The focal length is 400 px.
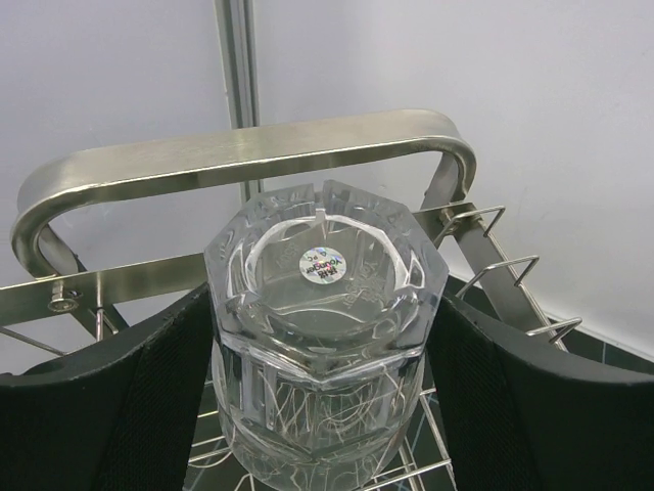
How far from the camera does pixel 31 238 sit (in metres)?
0.144

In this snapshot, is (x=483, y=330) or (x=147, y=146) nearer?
(x=483, y=330)

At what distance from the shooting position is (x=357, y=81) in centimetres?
45.7

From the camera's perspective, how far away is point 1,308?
16.0cm

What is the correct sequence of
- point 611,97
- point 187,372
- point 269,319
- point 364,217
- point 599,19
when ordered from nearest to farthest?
point 187,372 < point 269,319 < point 364,217 < point 599,19 < point 611,97

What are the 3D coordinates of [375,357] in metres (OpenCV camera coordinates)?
(0.012, 0.028, 0.102)

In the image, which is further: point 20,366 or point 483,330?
point 20,366

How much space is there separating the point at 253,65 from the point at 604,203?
0.436 meters

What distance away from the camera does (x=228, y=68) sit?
481 millimetres

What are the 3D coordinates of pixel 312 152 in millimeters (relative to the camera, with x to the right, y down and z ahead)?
(-6, -35, 147)

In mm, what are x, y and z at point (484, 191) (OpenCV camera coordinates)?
(195, -70, 496)

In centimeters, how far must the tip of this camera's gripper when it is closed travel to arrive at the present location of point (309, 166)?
4.9

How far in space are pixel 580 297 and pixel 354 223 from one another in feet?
1.838

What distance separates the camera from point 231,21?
0.437 m

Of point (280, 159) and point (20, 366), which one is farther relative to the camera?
point (20, 366)

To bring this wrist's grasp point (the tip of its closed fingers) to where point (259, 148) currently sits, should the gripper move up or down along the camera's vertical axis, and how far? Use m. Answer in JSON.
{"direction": "up", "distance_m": 0.054}

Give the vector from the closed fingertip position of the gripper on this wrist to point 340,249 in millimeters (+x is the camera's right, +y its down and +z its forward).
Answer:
(7, -18, -29)

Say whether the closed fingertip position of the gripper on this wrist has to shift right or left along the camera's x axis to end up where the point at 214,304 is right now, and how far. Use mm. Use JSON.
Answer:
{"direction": "left", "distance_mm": 28}

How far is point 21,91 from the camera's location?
0.273m

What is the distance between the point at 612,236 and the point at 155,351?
1.740 feet

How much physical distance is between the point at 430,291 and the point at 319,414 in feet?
0.148

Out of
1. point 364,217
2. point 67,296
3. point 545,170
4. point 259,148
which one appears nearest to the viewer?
point 364,217

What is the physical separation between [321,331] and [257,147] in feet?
0.250

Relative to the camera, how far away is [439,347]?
0.090m

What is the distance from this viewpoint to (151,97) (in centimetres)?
39.0

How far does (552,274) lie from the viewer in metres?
0.548

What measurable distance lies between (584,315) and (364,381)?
0.603 metres
